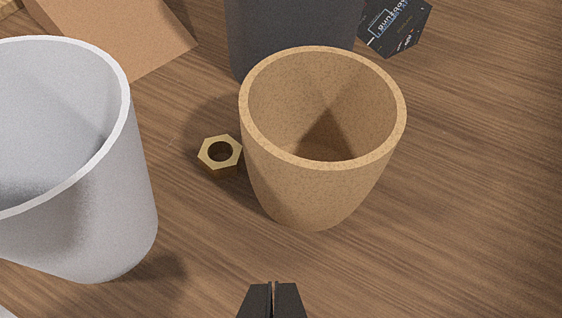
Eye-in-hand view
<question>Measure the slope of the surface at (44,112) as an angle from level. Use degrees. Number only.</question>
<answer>82</answer>
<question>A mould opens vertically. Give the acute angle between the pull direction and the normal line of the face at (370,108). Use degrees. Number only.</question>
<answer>88</answer>
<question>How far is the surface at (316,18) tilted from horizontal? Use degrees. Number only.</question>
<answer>90</answer>
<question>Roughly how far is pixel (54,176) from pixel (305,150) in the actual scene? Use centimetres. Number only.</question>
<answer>15</answer>
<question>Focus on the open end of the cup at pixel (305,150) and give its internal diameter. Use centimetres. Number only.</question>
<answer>7</answer>
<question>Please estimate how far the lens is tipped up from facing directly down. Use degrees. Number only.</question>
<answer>35</answer>
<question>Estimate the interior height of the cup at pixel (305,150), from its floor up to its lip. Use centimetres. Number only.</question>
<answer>7</answer>
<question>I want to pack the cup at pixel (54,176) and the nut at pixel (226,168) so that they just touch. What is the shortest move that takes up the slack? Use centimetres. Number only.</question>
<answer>4</answer>
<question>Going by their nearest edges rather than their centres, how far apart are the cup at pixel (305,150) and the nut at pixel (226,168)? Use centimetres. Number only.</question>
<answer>1</answer>
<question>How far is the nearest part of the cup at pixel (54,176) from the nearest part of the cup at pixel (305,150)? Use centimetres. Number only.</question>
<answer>4</answer>
